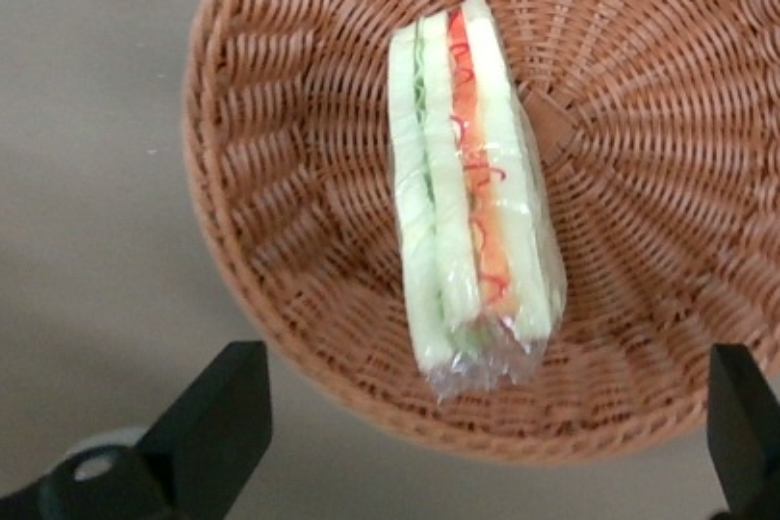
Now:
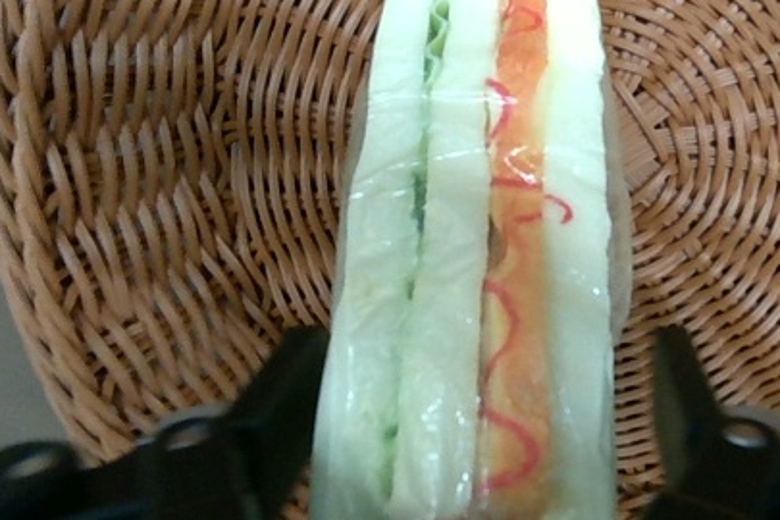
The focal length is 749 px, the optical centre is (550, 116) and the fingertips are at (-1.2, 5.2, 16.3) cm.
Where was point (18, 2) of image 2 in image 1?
[198, 76]
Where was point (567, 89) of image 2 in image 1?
[491, 110]
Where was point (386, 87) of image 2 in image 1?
[399, 133]
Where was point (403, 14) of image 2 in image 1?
[398, 89]
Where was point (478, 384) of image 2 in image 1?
[474, 264]
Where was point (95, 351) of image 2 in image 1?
[256, 267]
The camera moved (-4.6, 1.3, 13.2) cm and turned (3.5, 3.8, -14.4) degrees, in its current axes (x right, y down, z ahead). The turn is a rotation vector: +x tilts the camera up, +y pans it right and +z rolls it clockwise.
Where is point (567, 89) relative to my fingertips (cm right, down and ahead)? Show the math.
In image 1: (491, 110)
Lens distortion: small
Corrected for the turn = (491, 110) rotated by (-3.5, -3.8, 14.4) degrees = (439, 135)
Parallax in x = 439 - 567 = -128 px
Pixels from centre = 439 - 550 = -111 px
Depth = (focal length × move right - pixels from centre × move ahead) / parallax = (749 × (-4.6) - (-111) × 13.2) / (-128) = (-3445.4 - (-1465.2)) / (-128) = -1980.2 / (-128) = 15.5 cm
Right of the camera = (x - centre x) × depth / focal length = (567 - 550) × 15.5 / 749 = 0.4 cm
Down from the camera = (y - centre y) × depth / focal length = (89 - 116) × 15.5 / 749 = -0.6 cm
From the fingertips = (right, down, depth) - fingertips = (0.4, -0.6, 15.5) - (-1.2, 5.2, 16.3) = (1.6, -5.8, -0.8) cm
If I closed now, would that point be between the fingertips? no
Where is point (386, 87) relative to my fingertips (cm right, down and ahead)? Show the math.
In image 1: (399, 133)
Lens distortion: small
Corrected for the turn = (399, 133) rotated by (-3.5, -3.8, 14.4) degrees = (341, 134)
Parallax in y = 134 - 87 = 47 px
Pixels from centre = 134 - 116 = 18 px
Depth = (focal length × move down - pixels from centre × move ahead) / parallax = (749 × 1.3 - 18 × 13.2) / 47 = (973.7 - 237.6) / 47 = 736.1 / 47 = 15.7 cm
Right of the camera = (x - centre x) × depth / focal length = (386 - 550) × 15.7 / 749 = -3.4 cm
Down from the camera = (y - centre y) × depth / focal length = (87 - 116) × 15.7 / 749 = -0.6 cm
From the fingertips = (right, down, depth) - fingertips = (-3.4, -0.6, 15.7) - (-1.2, 5.2, 16.3) = (-2.2, -5.8, -0.6) cm
If I closed now, would that point be between the fingertips? no
